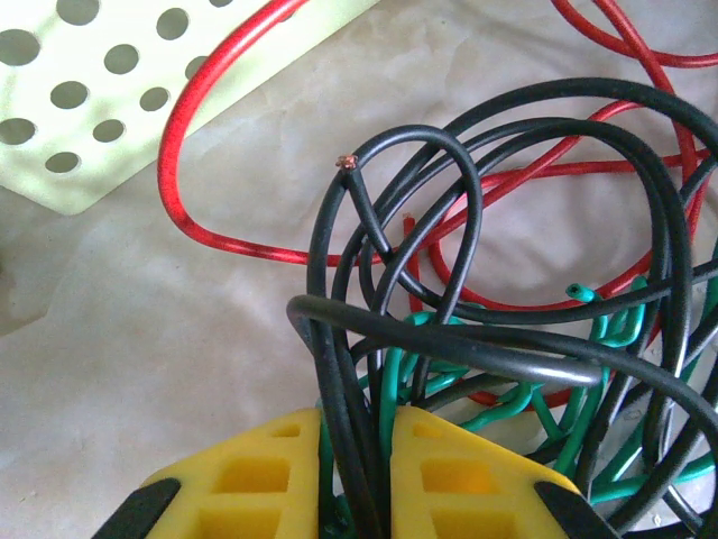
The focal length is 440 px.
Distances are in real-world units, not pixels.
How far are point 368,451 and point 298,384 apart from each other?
4.7cm

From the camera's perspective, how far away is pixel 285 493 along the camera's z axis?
0.202 ft

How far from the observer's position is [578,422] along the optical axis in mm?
93

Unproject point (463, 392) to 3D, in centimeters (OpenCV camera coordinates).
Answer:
(2.4, 2.6, 9.5)

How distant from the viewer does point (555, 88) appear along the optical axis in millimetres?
94

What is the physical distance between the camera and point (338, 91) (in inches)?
5.52

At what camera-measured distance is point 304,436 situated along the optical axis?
78 mm

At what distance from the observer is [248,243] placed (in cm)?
11.9

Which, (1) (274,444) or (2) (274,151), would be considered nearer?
(1) (274,444)

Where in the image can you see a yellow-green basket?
(79, 124)

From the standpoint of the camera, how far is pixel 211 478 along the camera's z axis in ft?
0.214

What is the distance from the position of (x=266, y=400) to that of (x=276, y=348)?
0.045ft

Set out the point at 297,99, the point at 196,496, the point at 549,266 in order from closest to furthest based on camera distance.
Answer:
the point at 196,496, the point at 549,266, the point at 297,99

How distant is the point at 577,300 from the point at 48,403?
14.5cm

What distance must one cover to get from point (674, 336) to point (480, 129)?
0.076 m

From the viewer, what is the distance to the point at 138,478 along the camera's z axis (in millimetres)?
114

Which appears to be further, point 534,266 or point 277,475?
point 534,266

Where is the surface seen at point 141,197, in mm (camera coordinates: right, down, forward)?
(-65, -24, 137)
